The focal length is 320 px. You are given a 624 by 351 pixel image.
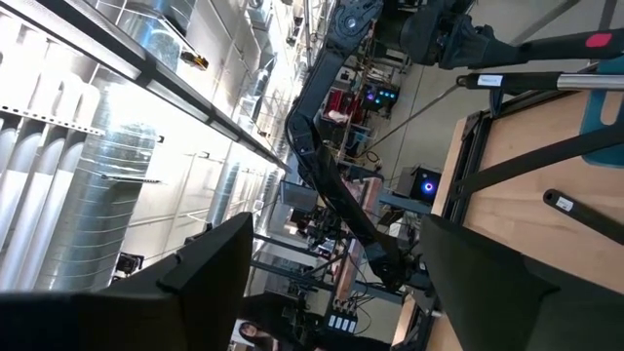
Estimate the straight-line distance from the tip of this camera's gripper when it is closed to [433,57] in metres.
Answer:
0.355

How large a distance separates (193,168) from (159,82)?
2282mm

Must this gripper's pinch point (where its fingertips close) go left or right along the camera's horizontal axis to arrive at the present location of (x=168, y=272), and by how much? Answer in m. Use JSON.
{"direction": "left", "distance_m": 0.040}

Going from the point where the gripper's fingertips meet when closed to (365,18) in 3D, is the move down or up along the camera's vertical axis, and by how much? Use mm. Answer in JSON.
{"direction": "up", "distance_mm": 249}

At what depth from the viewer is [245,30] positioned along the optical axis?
4.726m

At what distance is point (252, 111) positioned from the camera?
17.086 ft

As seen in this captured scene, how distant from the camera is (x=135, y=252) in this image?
357.5 centimetres

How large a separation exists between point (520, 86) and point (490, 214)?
28.5cm

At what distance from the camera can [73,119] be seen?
2.047m

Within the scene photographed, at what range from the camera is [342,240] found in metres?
2.124

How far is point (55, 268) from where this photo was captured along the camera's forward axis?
219.2cm

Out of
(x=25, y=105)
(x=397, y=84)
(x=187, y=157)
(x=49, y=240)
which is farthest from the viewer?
(x=397, y=84)

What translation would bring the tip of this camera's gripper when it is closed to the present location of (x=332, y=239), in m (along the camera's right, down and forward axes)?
(0.145, 0.437, 2.117)

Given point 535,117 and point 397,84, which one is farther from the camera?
point 397,84

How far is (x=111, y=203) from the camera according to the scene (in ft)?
8.207

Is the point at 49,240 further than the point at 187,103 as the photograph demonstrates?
No

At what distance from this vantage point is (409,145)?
4.081 m

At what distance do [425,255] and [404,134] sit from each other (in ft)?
15.088

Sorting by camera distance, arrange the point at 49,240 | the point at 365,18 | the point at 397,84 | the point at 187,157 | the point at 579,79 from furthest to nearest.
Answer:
1. the point at 397,84
2. the point at 187,157
3. the point at 49,240
4. the point at 365,18
5. the point at 579,79

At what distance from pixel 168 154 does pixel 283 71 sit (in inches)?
103.77

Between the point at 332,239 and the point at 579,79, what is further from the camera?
the point at 332,239

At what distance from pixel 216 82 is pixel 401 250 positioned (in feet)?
13.370

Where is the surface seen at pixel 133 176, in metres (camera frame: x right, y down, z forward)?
(-1.508, 0.022, 2.675)

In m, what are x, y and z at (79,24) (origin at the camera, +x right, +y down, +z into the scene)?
(-1.115, -0.720, 1.513)

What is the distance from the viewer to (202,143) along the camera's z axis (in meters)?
4.404

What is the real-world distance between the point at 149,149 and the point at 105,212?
2.116 feet

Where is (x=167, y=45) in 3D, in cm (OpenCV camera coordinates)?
(-128.2, -115.1, 281.0)
